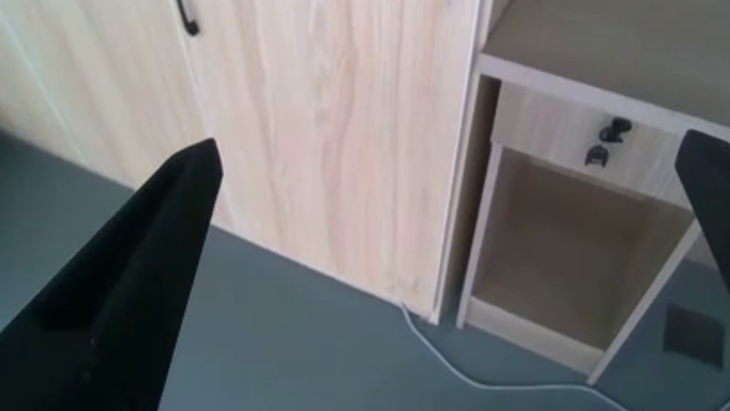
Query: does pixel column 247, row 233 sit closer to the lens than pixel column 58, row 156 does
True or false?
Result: true
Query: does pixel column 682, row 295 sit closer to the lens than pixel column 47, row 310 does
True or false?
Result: false
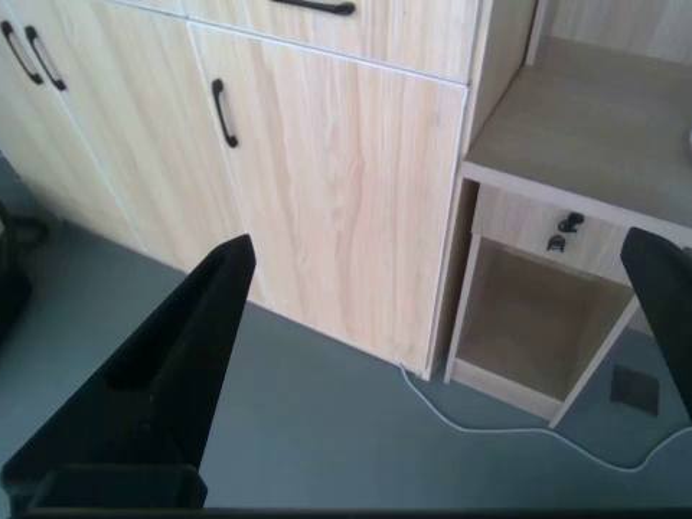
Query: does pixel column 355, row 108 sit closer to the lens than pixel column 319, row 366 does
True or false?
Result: true
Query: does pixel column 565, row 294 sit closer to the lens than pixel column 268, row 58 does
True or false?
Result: false
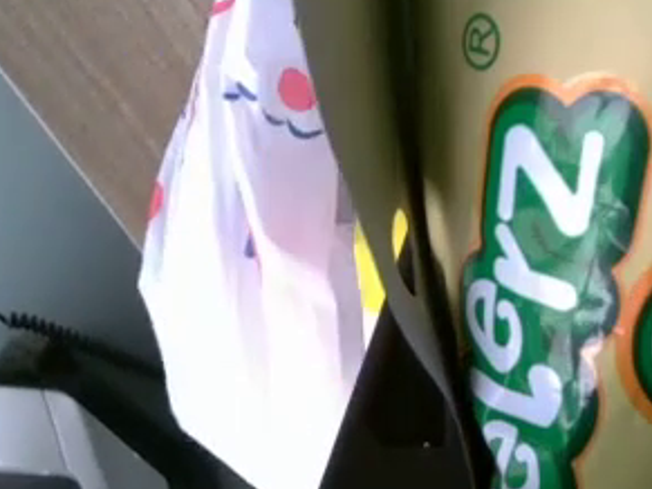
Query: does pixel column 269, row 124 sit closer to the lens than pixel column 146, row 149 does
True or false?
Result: true
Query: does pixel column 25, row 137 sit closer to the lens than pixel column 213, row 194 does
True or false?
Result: false
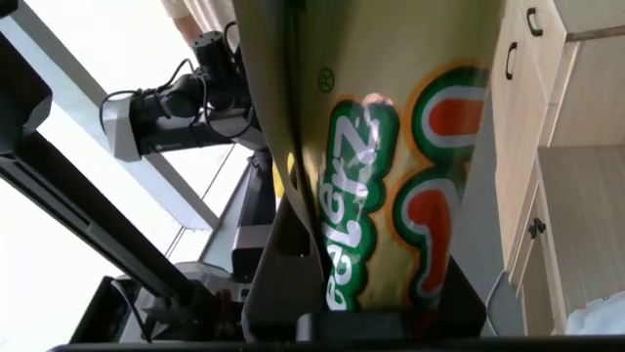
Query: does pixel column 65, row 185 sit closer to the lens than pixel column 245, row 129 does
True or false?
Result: true
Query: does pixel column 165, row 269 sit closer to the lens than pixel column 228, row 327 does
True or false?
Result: true
